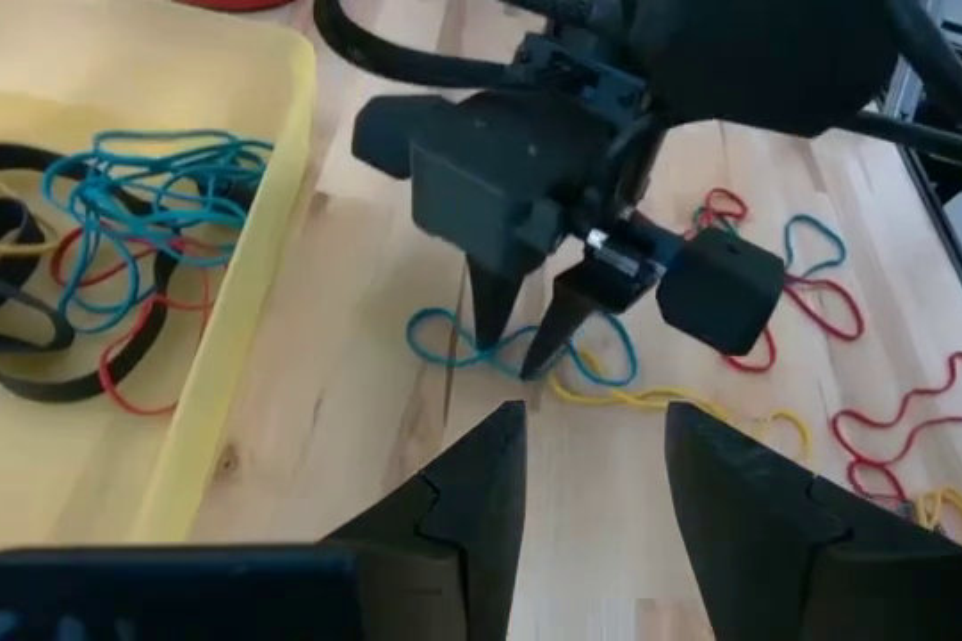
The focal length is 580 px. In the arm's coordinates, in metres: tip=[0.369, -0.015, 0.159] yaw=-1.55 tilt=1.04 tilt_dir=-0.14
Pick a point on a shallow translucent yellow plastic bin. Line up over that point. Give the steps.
Shallow translucent yellow plastic bin: at (91, 474)
Where the gripper would land: (471, 608)
Offset right in the picture ~ -0.146 m
Offset up in the picture ~ 0.035 m
Picture right, in the arm's axes = (cos(yaw), sin(yaw)) = (cos(-1.55), sin(-1.55)) = (0.021, -1.000)
Picture up, in the arm's axes = (-sin(yaw), cos(yaw)) = (1.000, 0.021)
Move = offset right * picture right + offset up * picture up = -0.146 * (0.021, -1.000) + 0.035 * (1.000, 0.021) = (0.032, 0.147) m
New position = tip + move = (0.369, -0.015) + (0.032, 0.147) = (0.401, 0.132) m
Distance to move = sqrt(0.032**2 + 0.147**2) = 0.150 m
Lined up to begin with (within 0.02 m)? 0.150 >= 0.02, so no
